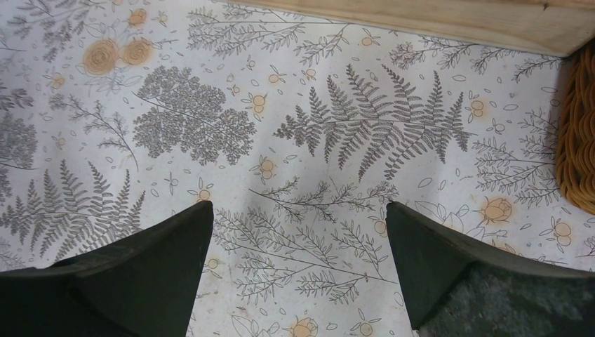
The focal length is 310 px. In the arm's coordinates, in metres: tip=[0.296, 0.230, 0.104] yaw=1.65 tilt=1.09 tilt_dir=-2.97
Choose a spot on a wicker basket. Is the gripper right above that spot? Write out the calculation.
Wicker basket: pixel (575, 156)
Where the gripper would land: (320, 217)
Offset right in the picture: about 0.177 m
Offset up in the picture: about 0.038 m
Picture right, in the arm's axes = (cos(yaw), sin(yaw)) = (cos(1.65), sin(1.65)) = (-0.079, 0.997)
Picture up, in the arm's axes = (-sin(yaw), cos(yaw)) = (-0.997, -0.079)
Move = offset right * picture right + offset up * picture up = 0.177 * (-0.079, 0.997) + 0.038 * (-0.997, -0.079) = (-0.052, 0.173) m
New position = tip + move = (0.296, 0.230) + (-0.052, 0.173) = (0.244, 0.403) m
Distance to move = sqrt((-0.052)^2 + 0.173^2) = 0.181 m
Lined up (within 0.02 m)? 0.181 >= 0.02, so no
